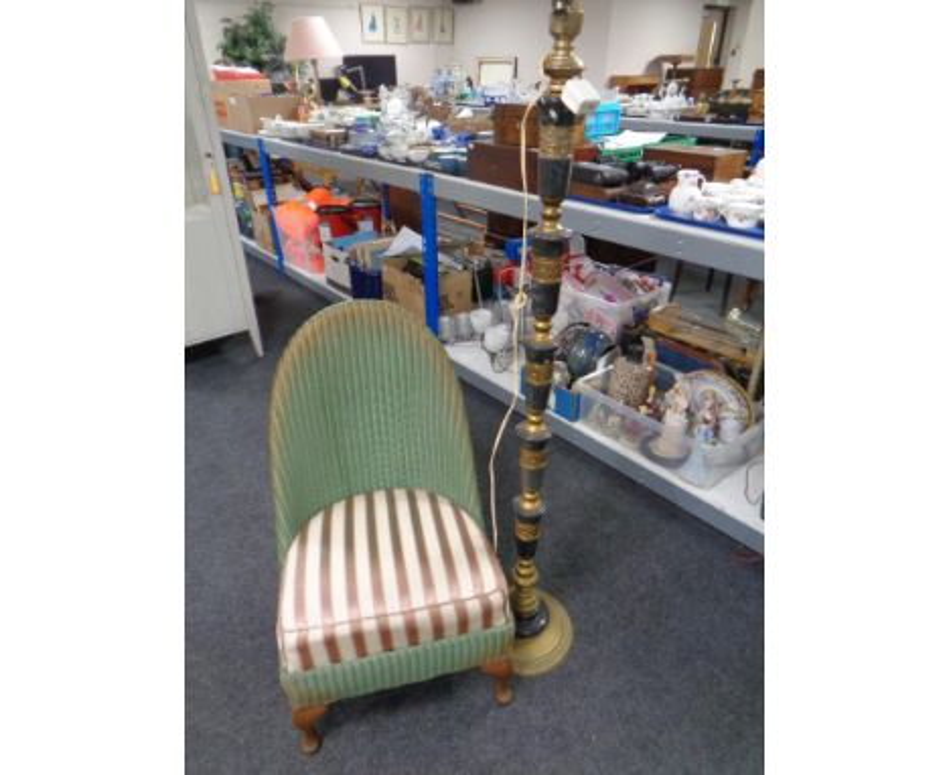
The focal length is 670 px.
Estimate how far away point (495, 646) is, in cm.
137.0
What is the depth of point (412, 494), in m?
1.546
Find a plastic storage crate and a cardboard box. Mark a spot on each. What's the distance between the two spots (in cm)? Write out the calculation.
Plastic storage crate: pixel (647, 429), depth ~ 199.5 cm
Cardboard box: pixel (416, 293), depth ~ 263.5 cm
Offset in the image plane ~ 89.7 cm
Depth offset = 263.5 - 199.5 = 64.0 cm
Distance = sqrt(offset in the image plane**2 + depth offset**2) = sqrt(89.7**2 + 64.0**2) = 110.2 cm
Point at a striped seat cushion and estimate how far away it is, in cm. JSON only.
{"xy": [386, 579], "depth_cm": 132.7}
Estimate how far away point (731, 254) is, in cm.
146.4
